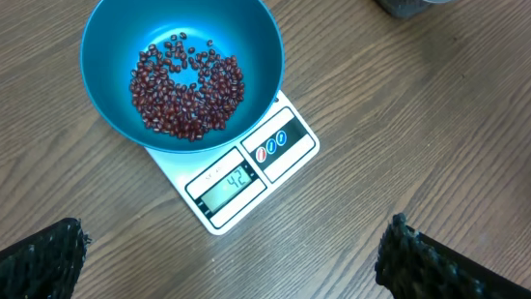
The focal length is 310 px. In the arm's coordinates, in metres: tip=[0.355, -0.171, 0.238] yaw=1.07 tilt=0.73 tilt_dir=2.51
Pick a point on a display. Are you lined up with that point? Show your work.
Display: at (229, 183)
Spot straight below the gripper: (210, 218)
Offset right in the image ≈ 0.018 m
Offset up in the image ≈ 0.035 m
Image right, in the arm's axes = (cos(yaw), sin(yaw)) = (cos(1.07), sin(1.07)) = (0.480, 0.877)
Image up, in the arm's axes = (-sin(yaw), cos(yaw)) = (-0.877, 0.480)
Move = offset right × image right + offset up × image up = 0.018 × (0.480, 0.877) + 0.035 × (-0.877, 0.480) = (-0.022, 0.033) m
New position = tip + move = (0.355, -0.171) + (-0.022, 0.033) = (0.333, -0.138) m
Distance to move = √((-0.022)² + 0.033²) = 0.040 m
Lined up (within 0.02 m)? 0.040 ≥ 0.02, so no
